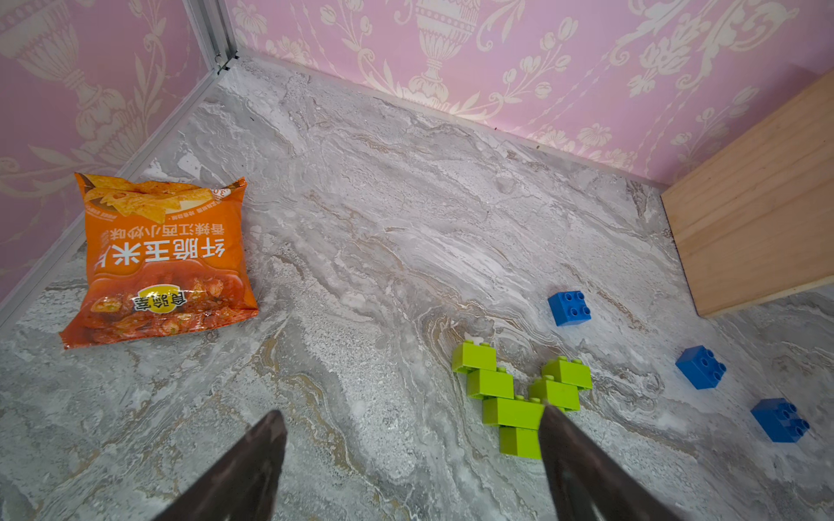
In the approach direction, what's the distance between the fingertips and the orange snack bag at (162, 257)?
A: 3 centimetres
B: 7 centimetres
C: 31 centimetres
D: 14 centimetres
D
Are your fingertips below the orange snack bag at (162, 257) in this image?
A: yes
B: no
A
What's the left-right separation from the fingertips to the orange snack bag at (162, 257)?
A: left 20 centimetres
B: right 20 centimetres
A
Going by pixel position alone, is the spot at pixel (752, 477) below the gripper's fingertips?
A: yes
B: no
A
